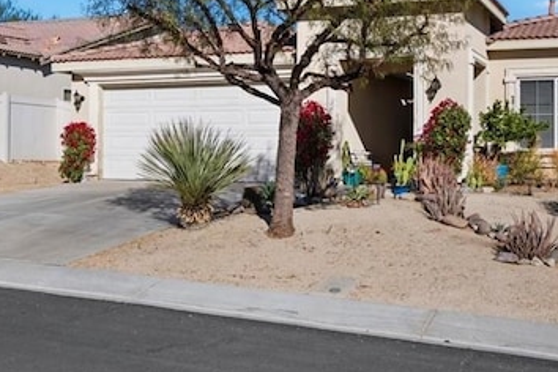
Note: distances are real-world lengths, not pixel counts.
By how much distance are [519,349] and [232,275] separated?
375cm

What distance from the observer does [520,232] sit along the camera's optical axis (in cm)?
1035

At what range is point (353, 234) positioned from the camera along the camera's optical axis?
38.9 ft

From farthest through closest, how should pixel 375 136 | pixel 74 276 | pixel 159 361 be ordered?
1. pixel 375 136
2. pixel 74 276
3. pixel 159 361

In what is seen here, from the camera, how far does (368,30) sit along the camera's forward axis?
34.7 ft

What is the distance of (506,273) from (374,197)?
523cm

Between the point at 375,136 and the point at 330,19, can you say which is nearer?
the point at 330,19

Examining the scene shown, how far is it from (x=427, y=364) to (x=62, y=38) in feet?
92.5

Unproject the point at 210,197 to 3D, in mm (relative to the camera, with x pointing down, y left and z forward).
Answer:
(173, 1026, 12858)

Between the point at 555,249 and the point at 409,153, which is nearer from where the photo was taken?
the point at 555,249

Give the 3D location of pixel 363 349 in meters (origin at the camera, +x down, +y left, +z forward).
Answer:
(1.41, -0.73, 7.50)

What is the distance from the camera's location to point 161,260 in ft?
35.8

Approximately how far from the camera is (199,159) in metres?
12.4

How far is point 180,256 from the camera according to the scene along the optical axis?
36.3 ft

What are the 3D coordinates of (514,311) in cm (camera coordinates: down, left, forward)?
(126, -238, 874)

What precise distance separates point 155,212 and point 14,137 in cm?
923

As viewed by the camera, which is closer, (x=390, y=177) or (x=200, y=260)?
(x=200, y=260)

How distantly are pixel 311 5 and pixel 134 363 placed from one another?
5.43 meters

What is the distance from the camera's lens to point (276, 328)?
817cm

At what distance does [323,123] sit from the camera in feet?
53.7

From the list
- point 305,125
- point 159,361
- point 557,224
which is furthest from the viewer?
point 305,125

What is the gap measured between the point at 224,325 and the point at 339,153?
9.49m

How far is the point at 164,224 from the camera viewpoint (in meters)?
13.4
